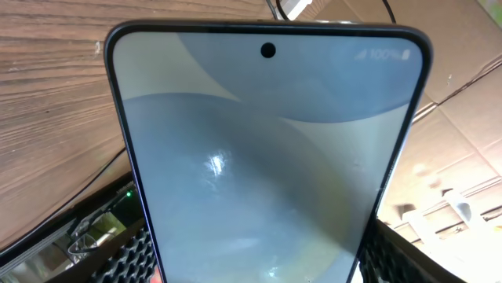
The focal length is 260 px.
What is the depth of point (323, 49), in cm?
5.7
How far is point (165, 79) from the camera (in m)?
0.061
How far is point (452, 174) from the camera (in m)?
0.819
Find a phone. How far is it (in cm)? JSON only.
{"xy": [267, 157], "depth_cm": 7.1}
